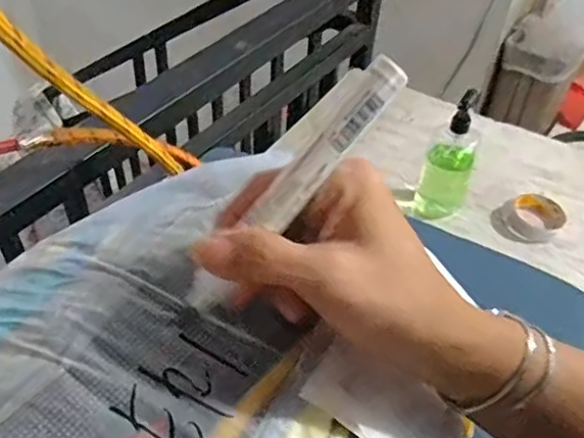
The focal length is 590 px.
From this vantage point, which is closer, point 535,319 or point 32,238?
point 32,238

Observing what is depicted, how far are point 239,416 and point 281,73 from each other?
4.323 ft

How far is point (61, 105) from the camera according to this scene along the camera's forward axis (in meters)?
2.258

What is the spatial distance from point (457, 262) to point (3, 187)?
58.1 cm

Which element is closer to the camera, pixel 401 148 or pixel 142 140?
pixel 142 140

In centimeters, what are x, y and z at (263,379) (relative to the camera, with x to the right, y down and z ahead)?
(-1.3, 7.4, 26.5)

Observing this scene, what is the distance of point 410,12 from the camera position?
85.98 inches

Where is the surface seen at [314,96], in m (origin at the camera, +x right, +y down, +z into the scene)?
(0.047, -0.259, 1.297)

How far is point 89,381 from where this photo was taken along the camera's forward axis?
9.24 inches

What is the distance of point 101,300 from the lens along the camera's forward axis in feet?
0.861

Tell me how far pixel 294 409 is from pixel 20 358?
0.391 feet

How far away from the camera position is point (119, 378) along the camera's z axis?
0.786 ft

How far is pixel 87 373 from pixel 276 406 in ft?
0.273

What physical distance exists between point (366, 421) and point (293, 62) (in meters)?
1.252

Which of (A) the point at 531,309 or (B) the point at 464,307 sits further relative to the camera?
(A) the point at 531,309

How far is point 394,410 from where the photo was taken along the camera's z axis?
0.925 ft

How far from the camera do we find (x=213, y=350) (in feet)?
0.872

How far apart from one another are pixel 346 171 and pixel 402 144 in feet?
2.872

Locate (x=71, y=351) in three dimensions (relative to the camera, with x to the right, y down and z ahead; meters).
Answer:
(-0.093, 0.056, 0.241)

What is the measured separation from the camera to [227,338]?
0.271 metres

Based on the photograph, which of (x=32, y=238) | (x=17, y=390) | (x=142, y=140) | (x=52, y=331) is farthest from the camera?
(x=32, y=238)

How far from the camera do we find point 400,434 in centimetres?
27.5

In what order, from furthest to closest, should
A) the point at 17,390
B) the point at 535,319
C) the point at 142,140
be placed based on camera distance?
the point at 535,319
the point at 142,140
the point at 17,390
